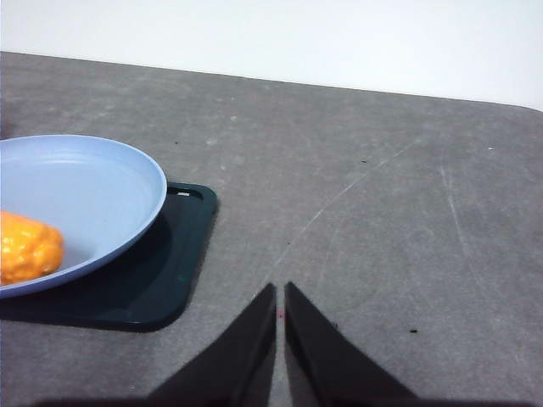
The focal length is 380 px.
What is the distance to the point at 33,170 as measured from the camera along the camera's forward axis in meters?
0.355

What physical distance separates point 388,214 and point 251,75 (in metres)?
0.420

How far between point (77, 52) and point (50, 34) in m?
0.049

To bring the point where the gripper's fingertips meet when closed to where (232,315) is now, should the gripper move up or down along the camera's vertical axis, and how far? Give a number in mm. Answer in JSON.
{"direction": "down", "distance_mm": 46}

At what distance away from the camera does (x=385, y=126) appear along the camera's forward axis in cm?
56.2

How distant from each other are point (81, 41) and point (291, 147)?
1.462 ft

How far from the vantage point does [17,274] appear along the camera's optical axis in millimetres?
221

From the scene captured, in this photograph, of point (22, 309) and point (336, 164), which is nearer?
point (22, 309)

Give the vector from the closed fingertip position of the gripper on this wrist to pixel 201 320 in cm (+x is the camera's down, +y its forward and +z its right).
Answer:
(4.7, 12.6, -5.1)

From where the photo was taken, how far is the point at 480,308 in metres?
0.283

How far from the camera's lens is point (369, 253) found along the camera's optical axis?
1.058 ft

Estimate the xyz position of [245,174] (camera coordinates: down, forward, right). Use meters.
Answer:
(-0.030, 0.409, -0.035)

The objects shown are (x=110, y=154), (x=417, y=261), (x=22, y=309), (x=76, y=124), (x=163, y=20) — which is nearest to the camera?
(x=22, y=309)

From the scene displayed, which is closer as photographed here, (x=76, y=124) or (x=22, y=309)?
(x=22, y=309)

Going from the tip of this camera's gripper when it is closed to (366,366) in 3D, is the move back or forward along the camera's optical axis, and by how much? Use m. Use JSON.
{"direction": "back", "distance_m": 0.049}

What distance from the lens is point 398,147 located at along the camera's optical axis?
503mm

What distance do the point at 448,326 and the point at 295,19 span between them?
0.537m

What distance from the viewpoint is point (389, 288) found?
0.952 feet

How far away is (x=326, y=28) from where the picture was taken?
635mm

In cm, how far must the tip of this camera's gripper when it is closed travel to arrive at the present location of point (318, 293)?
16.2

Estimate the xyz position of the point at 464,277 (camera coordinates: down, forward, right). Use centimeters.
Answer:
(6.1, 30.9, 15.0)

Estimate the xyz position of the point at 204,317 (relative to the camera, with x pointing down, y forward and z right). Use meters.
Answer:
(0.076, 0.251, -0.049)

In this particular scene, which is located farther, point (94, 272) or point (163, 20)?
point (163, 20)

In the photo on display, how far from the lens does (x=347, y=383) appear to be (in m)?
0.069

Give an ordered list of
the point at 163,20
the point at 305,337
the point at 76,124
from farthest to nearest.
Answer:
1. the point at 163,20
2. the point at 76,124
3. the point at 305,337

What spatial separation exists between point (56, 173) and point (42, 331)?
0.176 meters

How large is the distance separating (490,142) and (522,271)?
0.944ft
